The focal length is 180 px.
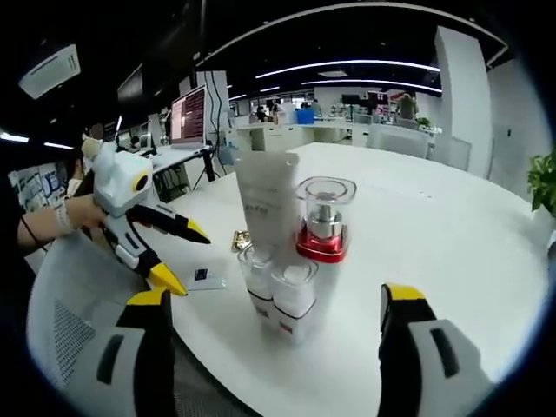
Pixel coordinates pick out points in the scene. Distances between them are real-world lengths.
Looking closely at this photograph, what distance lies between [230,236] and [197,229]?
9.8 cm

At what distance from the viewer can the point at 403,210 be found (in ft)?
1.171

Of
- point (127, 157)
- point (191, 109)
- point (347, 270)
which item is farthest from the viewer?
point (191, 109)

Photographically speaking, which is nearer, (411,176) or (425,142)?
(411,176)

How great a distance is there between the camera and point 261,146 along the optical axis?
3635mm

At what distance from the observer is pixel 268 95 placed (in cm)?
500.3

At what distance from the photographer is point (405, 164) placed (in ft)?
2.116

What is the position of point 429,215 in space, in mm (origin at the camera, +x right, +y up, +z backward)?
(368, -17, -324)

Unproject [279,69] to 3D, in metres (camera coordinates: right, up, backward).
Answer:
(0.096, 4.004, -4.162)

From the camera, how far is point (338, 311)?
190mm

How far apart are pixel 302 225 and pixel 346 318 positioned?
5.66 inches

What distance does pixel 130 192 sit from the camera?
16.2 centimetres

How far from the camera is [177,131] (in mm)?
692

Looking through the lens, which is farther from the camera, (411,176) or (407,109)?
(407,109)

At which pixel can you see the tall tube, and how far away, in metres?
(268, 207), 0.137 metres

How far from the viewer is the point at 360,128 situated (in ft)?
6.743

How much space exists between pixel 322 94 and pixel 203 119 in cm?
566.0

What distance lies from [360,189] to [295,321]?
434 mm
